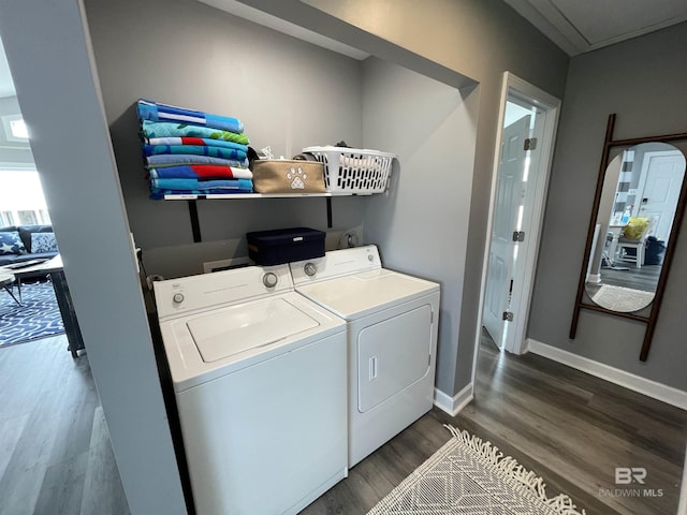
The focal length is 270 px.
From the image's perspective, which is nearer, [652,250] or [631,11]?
[631,11]

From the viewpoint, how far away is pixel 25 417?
1831mm

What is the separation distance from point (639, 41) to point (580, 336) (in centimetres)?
205

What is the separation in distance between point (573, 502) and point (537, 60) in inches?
95.1

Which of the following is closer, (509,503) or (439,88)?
(509,503)

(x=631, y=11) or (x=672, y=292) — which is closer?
(x=631, y=11)

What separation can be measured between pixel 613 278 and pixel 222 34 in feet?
10.0

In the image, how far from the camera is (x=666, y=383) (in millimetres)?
1871

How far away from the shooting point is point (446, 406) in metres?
1.86

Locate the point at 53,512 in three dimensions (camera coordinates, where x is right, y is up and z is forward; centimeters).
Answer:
(-137, -120, 129)

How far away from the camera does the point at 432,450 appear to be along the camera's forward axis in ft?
5.17

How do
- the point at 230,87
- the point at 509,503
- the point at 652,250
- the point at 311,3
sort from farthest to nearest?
the point at 652,250
the point at 230,87
the point at 509,503
the point at 311,3

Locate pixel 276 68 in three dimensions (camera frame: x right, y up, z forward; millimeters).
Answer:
(-412, 1164, 1681)

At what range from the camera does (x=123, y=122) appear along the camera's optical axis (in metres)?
1.30

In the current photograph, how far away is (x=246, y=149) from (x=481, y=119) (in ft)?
4.04

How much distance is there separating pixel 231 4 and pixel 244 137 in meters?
0.74

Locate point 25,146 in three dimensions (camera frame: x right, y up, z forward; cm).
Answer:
(-491, 171, 421)

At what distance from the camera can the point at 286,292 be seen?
162 centimetres

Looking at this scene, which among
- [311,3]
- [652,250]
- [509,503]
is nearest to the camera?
[311,3]

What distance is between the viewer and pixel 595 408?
6.04 feet

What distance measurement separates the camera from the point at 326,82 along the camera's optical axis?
1.90 meters

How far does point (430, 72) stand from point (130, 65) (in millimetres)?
1407

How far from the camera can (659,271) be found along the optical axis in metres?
1.81
